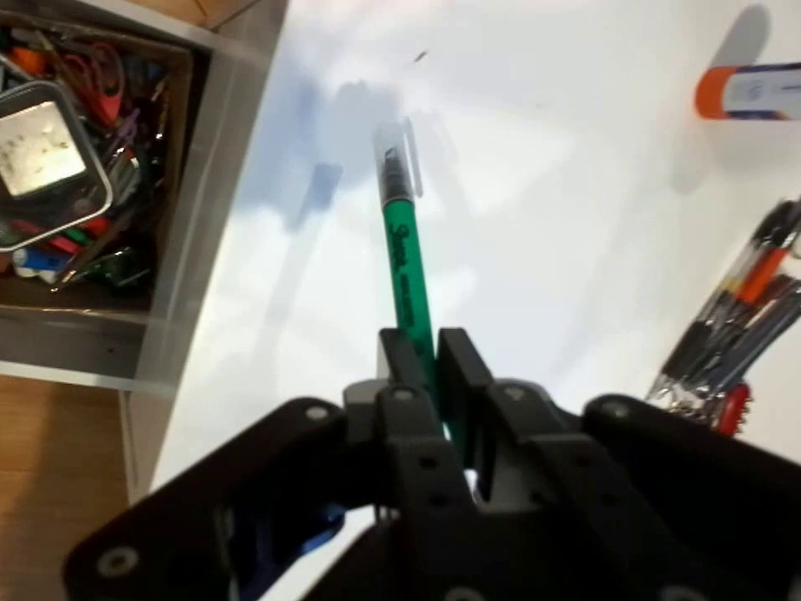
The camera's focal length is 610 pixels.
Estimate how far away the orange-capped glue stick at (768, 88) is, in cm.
29.4
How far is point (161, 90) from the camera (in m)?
0.556
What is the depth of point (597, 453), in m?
0.100
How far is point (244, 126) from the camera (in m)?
0.295
